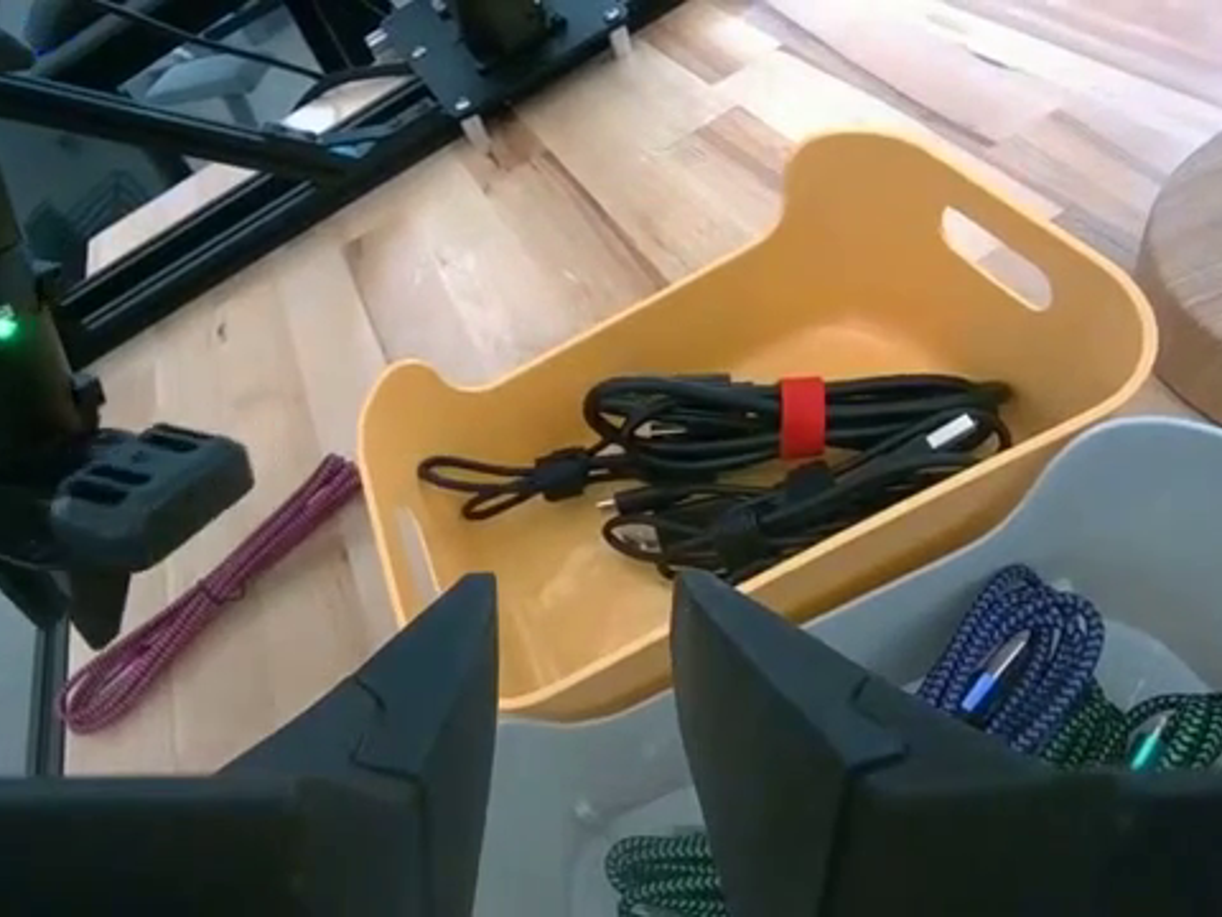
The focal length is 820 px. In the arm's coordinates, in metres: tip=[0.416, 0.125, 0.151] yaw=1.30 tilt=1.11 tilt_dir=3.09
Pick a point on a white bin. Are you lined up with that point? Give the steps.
White bin: pixel (1207, 485)
Going straight down, the gripper lands at: (791, 883)
Error right in the image ≈ 0.109 m
Error up in the image ≈ 0.051 m
Image right, in the arm's axes = (cos(yaw), sin(yaw)) = (cos(1.30), sin(1.30)) = (0.267, 0.964)
Image up, in the arm's axes = (-sin(yaw), cos(yaw)) = (-0.964, 0.267)
Move = error right · image right + error up · image up = 0.109 · (0.267, 0.964) + 0.051 · (-0.964, 0.267) = (-0.020, 0.119) m
Goal = tip + move = (0.416, 0.125) + (-0.020, 0.119) = (0.396, 0.244) m
Distance to move = √((-0.020)² + 0.119²) = 0.121 m
Lined up (within 0.02 m)? 0.121 ≥ 0.02, so no
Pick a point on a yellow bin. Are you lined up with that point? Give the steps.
Yellow bin: pixel (385, 436)
Going straight down, the gripper lands at: (791, 883)
Error right in the image ≈ -0.096 m
Error up in the image ≈ 0.132 m
Image right, in the arm's axes = (cos(yaw), sin(yaw)) = (cos(1.30), sin(1.30)) = (0.267, 0.964)
Image up, in the arm's axes = (-sin(yaw), cos(yaw)) = (-0.964, 0.267)
Move = error right · image right + error up · image up = -0.096 · (0.267, 0.964) + 0.132 · (-0.964, 0.267) = (-0.153, -0.057) m
Goal = tip + move = (0.416, 0.125) + (-0.153, -0.057) = (0.263, 0.068) m
Distance to move = √((-0.153)² + (-0.057)²) = 0.163 m
Lined up (within 0.02 m)? 0.163 ≥ 0.02, so no
